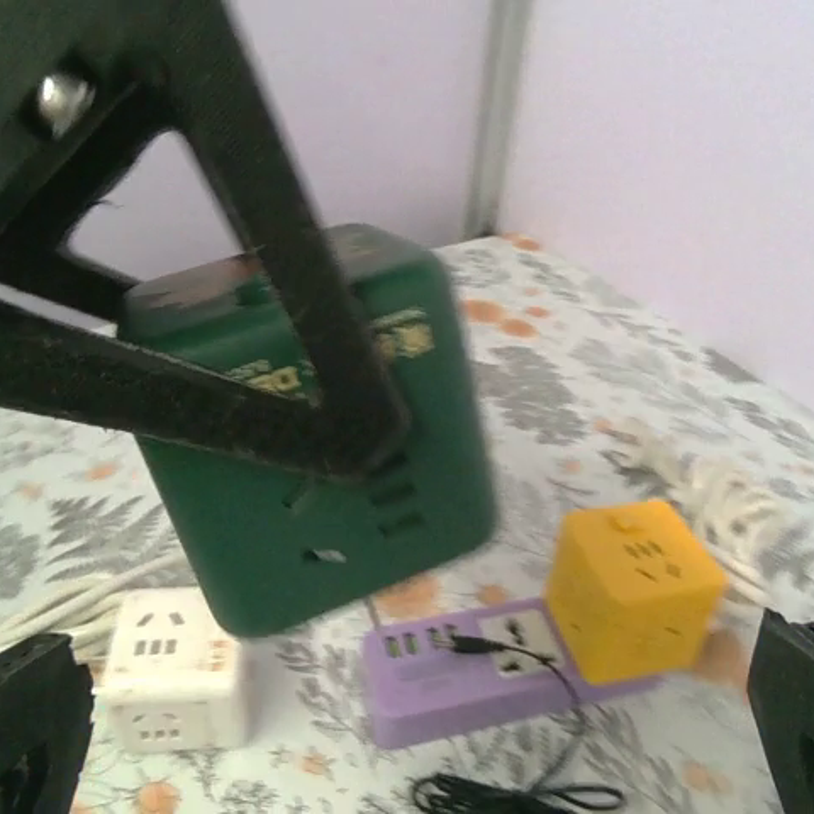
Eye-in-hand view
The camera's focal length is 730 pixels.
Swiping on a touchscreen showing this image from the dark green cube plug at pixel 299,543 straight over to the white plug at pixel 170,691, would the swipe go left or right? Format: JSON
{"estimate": "left"}

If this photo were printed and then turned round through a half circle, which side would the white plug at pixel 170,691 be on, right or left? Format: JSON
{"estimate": "right"}

